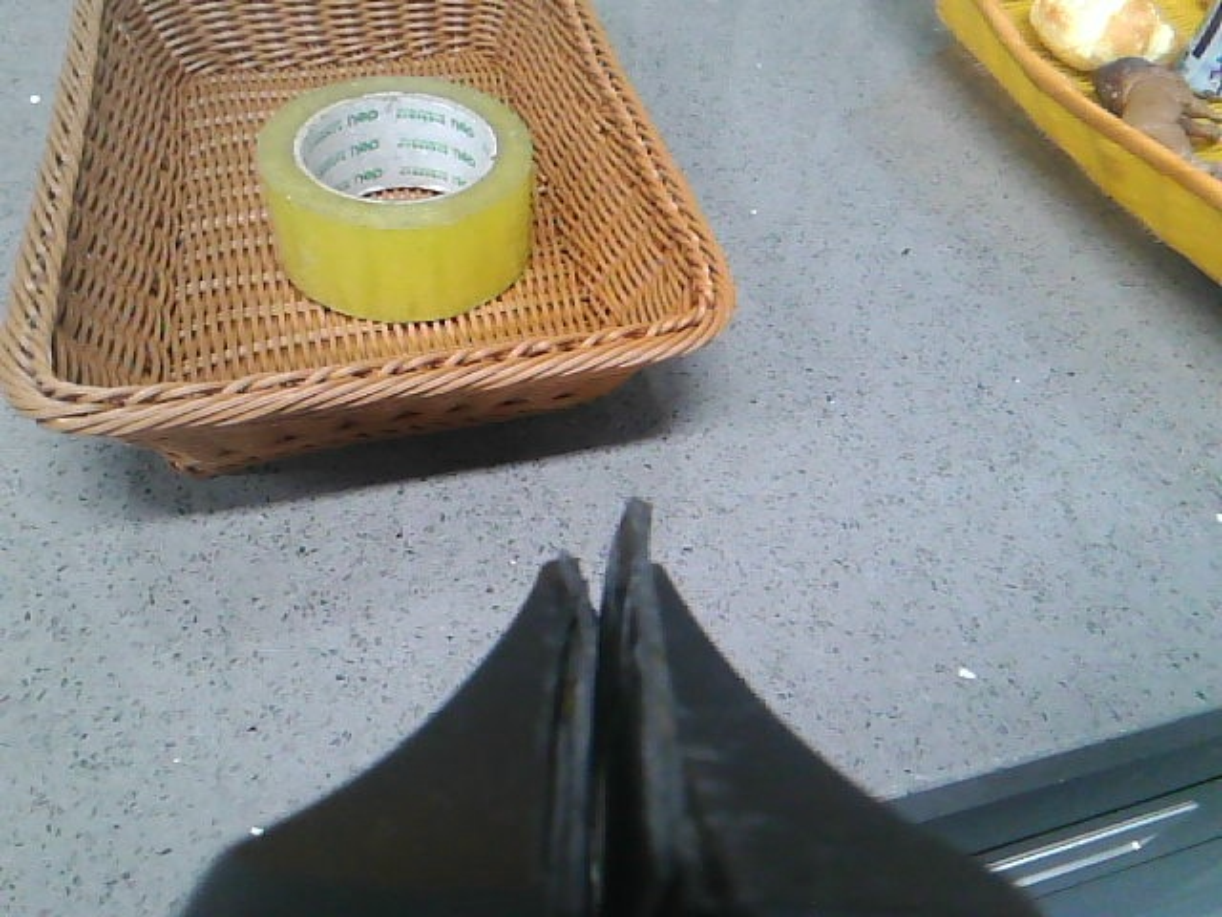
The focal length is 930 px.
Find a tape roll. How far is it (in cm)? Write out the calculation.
Pixel: (422, 258)
Edge pixels: (266, 198), (531, 198)
Apparent size = 531 − 266 = 265 px
Actual size ≈ 10.3 cm
Depth = focal length × actual size / apparent size = 930 × 10.3 / 265 = 36.1 cm
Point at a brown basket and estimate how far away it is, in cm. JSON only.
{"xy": [159, 333], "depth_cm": 37.5}
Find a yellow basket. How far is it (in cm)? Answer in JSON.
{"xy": [1142, 176], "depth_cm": 44.1}
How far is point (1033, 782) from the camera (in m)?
0.298
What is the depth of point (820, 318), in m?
0.431
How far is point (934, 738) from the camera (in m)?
0.298
